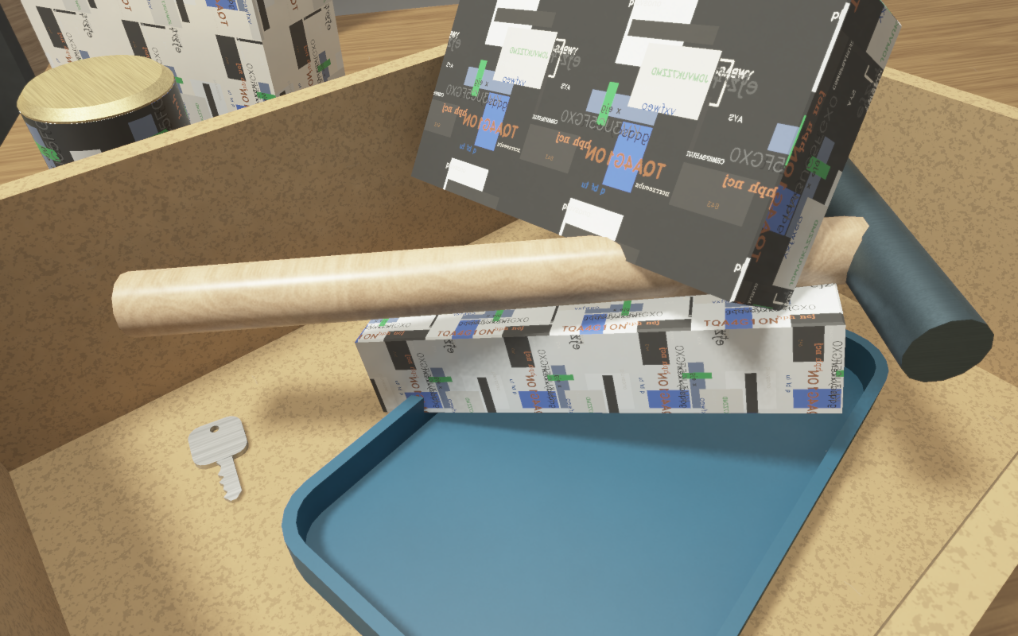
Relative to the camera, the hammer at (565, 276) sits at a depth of 25 cm.
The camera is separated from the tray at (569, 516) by 28 cm.
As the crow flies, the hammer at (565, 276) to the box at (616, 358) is 4 cm.
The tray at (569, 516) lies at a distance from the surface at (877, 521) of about 12 cm.
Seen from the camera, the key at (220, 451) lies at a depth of 30 cm.
